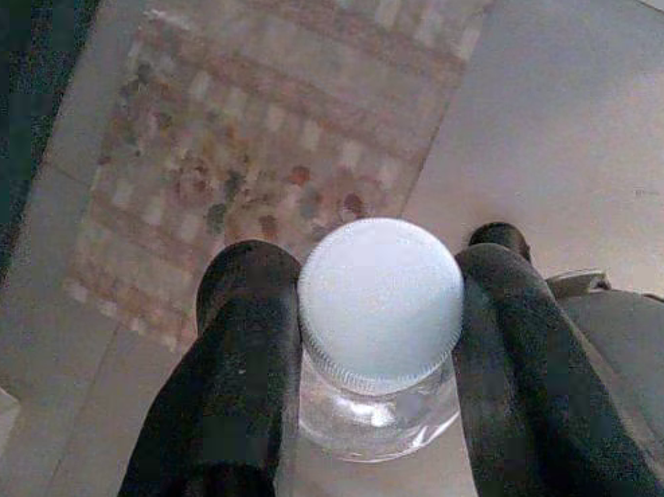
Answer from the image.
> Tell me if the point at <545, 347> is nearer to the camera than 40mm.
No.
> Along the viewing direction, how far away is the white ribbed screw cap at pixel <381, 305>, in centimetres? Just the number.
8.8
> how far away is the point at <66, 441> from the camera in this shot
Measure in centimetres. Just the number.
84.5
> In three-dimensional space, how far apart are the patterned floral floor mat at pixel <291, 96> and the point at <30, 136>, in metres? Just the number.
0.351
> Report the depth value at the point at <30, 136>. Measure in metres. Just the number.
0.718
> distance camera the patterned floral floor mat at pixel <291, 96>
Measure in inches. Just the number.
26.3
